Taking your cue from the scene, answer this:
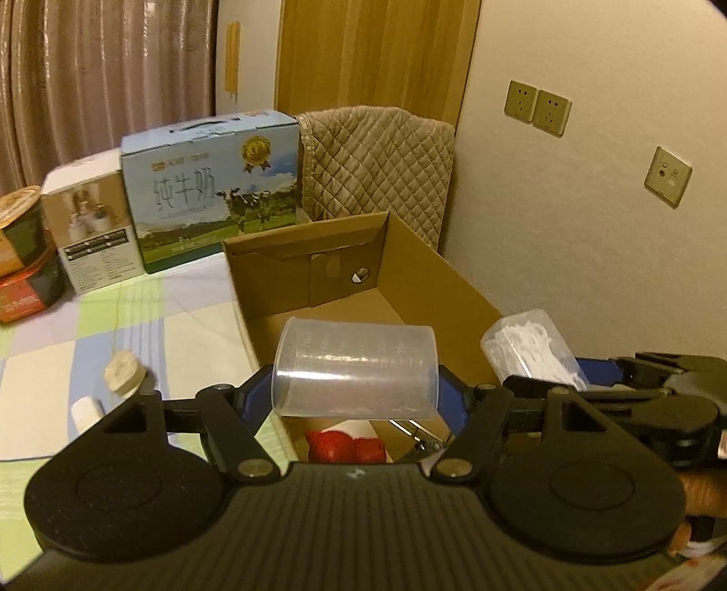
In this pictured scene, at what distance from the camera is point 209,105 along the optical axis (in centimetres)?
113.0

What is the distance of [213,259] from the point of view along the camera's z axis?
1.677 feet

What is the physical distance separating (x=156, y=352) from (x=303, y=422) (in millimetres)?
207

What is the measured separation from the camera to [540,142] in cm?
62.7

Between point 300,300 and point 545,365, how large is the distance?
0.32 meters

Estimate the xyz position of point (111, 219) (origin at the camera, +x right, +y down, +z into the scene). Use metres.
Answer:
(-0.347, -0.097, 0.384)

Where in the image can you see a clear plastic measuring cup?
[355,368]

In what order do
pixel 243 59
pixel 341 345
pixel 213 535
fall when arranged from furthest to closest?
pixel 243 59 → pixel 341 345 → pixel 213 535

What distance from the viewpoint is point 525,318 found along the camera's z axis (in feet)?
0.71

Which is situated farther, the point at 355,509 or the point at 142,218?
the point at 142,218

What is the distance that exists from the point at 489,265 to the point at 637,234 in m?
0.43

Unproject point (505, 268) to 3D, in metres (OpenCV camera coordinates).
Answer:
(0.392, -0.050, 0.823)

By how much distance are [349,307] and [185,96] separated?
1.24 metres

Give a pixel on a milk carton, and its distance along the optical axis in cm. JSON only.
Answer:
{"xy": [214, 187], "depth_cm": 45.4}

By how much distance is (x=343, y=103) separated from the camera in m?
0.63

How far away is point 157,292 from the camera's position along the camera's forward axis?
0.44 metres

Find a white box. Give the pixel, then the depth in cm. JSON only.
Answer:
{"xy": [91, 223], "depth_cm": 36.7}

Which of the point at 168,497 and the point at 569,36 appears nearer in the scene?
the point at 168,497

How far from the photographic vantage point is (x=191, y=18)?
0.88 metres

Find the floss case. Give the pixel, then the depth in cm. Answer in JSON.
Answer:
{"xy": [530, 350], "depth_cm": 20.0}

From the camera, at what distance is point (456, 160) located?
0.86 m

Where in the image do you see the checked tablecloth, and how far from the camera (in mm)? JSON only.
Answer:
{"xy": [136, 318], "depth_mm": 399}

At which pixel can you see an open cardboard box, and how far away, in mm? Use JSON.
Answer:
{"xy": [436, 291], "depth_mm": 374}
